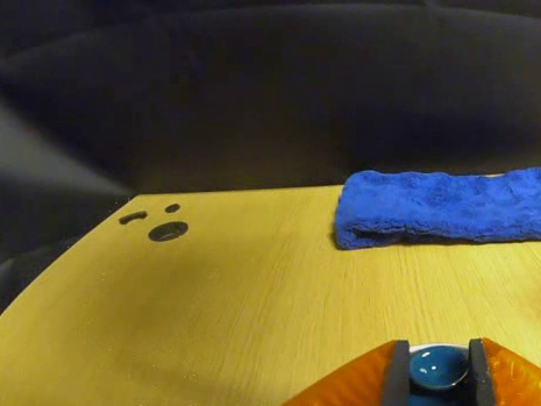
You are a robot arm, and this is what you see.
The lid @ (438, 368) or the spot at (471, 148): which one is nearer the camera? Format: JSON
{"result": "lid @ (438, 368)"}

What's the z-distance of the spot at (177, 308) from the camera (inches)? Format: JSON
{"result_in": 12.9}

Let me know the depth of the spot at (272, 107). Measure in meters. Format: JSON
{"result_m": 0.461}

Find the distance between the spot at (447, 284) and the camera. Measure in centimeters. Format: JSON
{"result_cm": 28.7}

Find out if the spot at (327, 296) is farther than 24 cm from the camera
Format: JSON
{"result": true}

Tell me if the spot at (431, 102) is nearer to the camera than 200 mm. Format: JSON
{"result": false}

